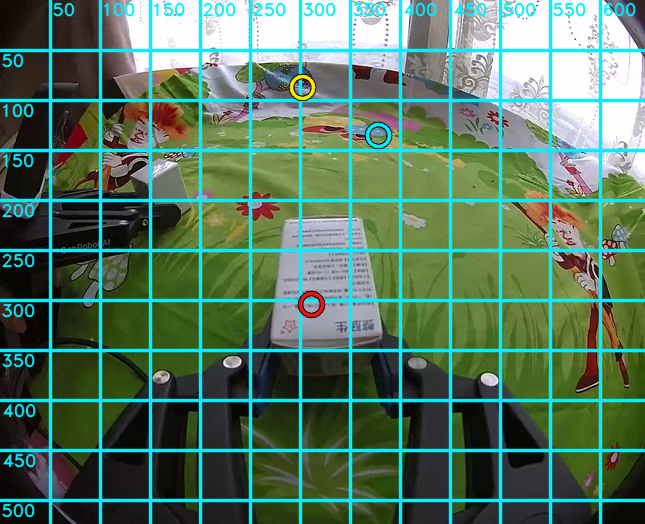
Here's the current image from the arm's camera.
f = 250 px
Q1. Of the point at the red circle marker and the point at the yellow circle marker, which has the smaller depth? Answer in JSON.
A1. {"result": "point at the red circle marker"}

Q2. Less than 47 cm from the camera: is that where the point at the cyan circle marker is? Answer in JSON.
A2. {"result": true}

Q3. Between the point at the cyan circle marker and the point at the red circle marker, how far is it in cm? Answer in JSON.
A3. {"result_cm": 28.4}

